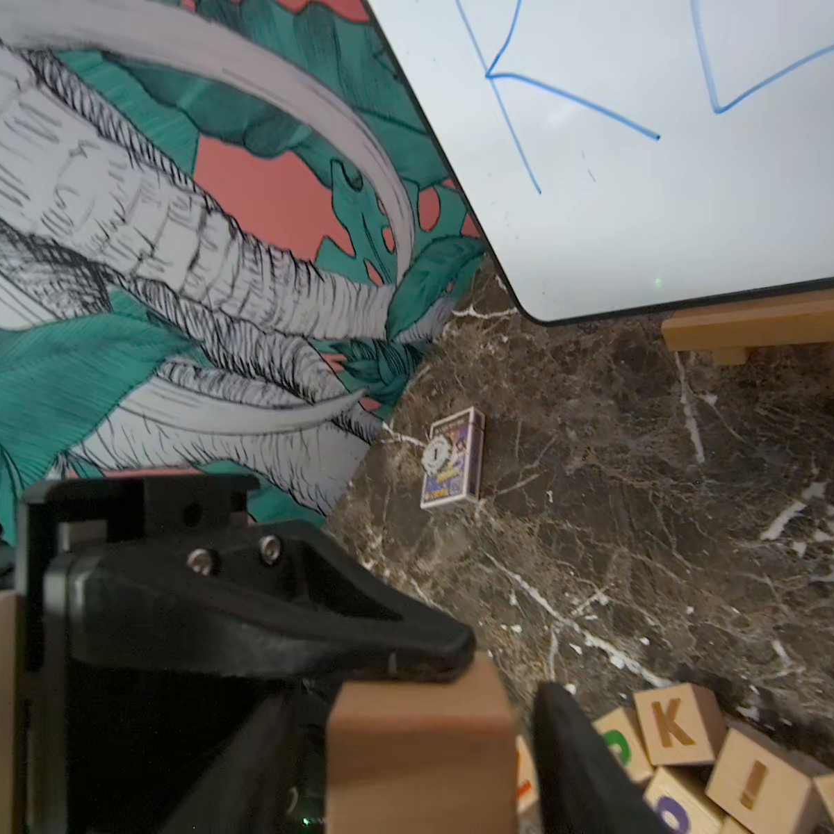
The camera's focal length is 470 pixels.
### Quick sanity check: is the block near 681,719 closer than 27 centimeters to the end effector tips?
yep

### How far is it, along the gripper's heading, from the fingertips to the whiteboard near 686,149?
7.9 inches

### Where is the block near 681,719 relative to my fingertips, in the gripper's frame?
right: 5.0 inches; down: 5.0 inches; forward: 3.1 inches

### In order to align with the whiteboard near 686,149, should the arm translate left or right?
right

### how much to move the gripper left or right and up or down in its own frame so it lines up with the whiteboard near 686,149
right: 5.2 inches; up: 3.9 inches

